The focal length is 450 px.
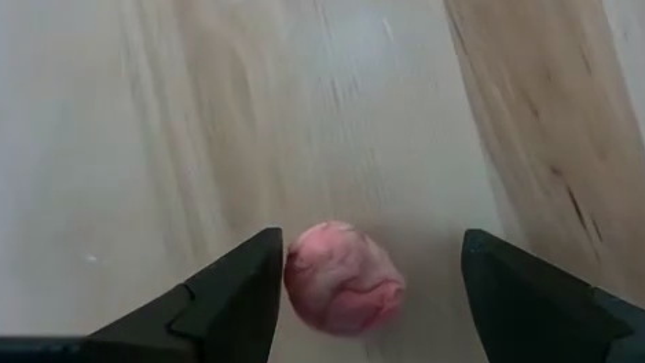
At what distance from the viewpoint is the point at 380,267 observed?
97mm

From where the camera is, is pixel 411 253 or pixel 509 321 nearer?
pixel 509 321

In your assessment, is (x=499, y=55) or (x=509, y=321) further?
(x=499, y=55)

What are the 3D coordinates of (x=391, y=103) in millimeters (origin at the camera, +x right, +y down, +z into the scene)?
(18, -20, 113)

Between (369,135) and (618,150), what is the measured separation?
0.06 metres

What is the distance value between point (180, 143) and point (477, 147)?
75 mm

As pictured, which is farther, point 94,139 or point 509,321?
point 94,139

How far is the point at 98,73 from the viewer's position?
116 millimetres

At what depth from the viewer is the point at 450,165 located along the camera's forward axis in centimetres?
11.1

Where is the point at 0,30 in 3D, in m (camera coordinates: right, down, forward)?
(-0.084, -0.039, 0.118)

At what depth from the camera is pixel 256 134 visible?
0.372 feet

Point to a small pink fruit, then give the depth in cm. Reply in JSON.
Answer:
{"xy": [344, 279], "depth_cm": 9.5}

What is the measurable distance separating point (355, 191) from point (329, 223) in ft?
0.04

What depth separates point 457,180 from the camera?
11.1 centimetres

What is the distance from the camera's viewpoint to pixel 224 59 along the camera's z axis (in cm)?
11.6

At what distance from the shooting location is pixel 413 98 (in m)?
0.11

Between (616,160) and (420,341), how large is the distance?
0.224 feet

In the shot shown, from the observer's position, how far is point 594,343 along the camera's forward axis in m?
0.06
